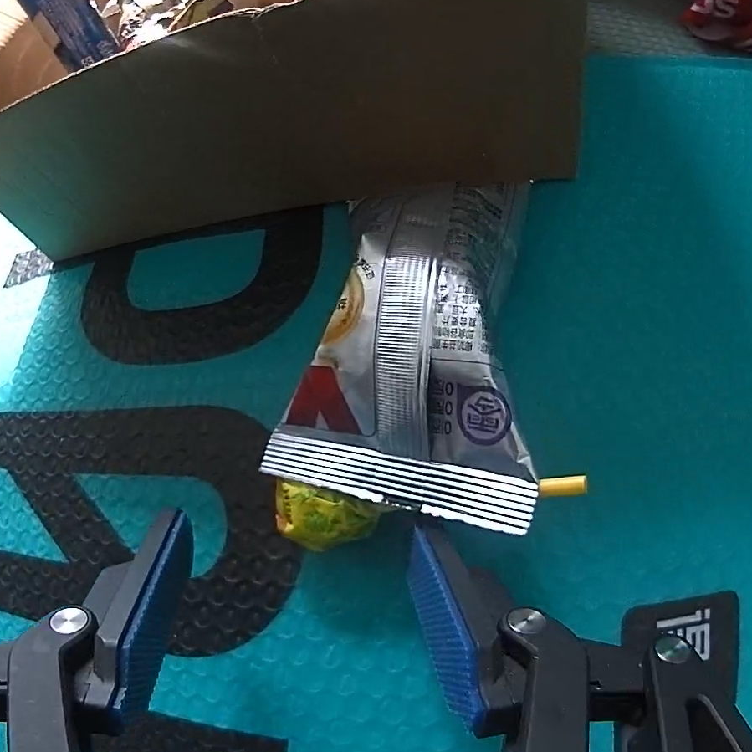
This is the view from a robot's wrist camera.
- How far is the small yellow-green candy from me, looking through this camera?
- 11.8 centimetres.
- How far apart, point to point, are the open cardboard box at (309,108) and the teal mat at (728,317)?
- 14.3 centimetres.
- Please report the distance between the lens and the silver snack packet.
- 10.2 centimetres.
